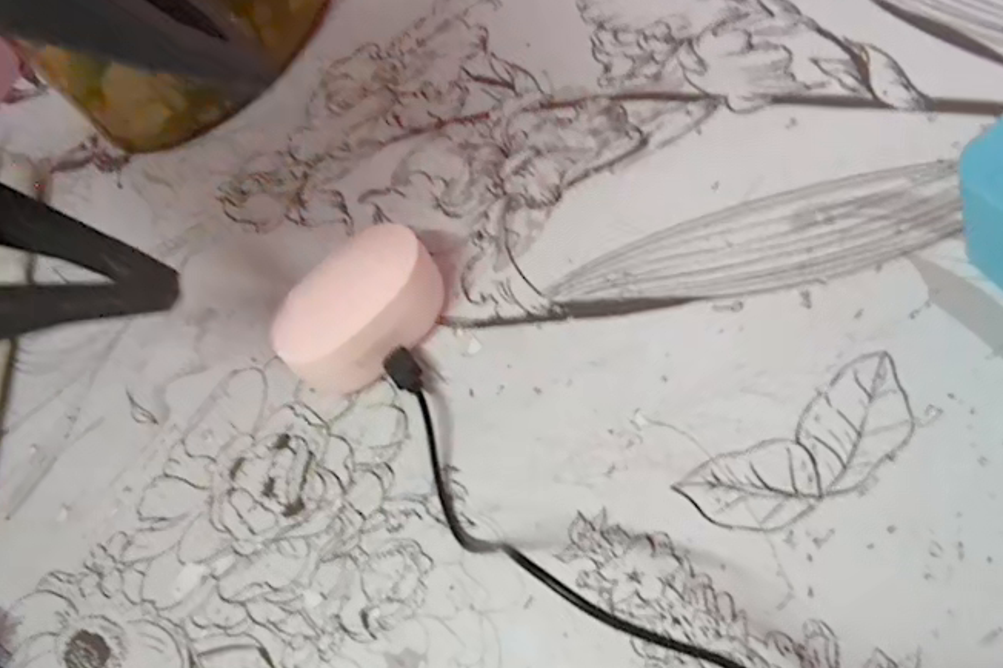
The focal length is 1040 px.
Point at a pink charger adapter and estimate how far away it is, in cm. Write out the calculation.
Location: (359, 308)
Edges: (291, 369), (429, 253)
Size in the image = √((429 - 291)² + (369 - 253)²) = 180 px
Actual size ≈ 5.7 cm
Depth = focal length × actual size / size in the image = 1040 × 5.7 / 180 = 32.9 cm
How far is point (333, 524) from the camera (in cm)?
33.2
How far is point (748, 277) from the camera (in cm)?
31.0
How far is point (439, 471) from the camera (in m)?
0.318
